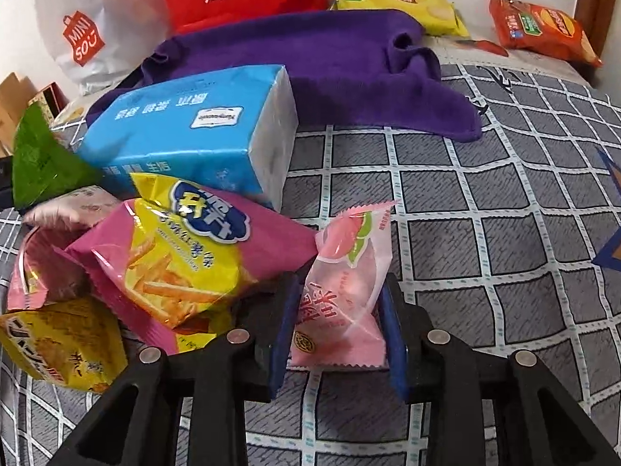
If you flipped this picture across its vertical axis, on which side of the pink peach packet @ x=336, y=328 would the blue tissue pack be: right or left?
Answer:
Right.
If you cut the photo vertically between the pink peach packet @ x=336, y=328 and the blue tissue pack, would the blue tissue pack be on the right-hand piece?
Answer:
No.
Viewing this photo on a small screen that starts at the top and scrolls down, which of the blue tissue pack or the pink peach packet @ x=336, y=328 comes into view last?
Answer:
The pink peach packet.
